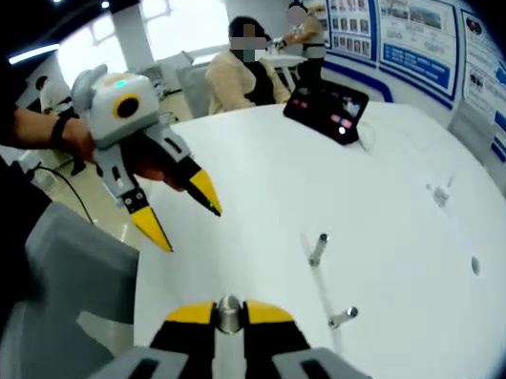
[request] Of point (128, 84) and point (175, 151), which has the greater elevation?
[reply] point (128, 84)
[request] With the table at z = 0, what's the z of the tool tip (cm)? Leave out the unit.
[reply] 10.9
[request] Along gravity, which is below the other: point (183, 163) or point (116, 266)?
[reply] point (116, 266)
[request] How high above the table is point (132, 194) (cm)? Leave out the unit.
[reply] 13.8
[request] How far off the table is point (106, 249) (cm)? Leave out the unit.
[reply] 4.3
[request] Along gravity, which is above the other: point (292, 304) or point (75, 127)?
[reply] point (75, 127)
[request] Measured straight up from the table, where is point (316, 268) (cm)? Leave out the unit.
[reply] 0.0
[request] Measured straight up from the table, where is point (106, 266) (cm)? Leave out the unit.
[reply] 2.7
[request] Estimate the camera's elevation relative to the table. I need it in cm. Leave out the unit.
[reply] 24.3
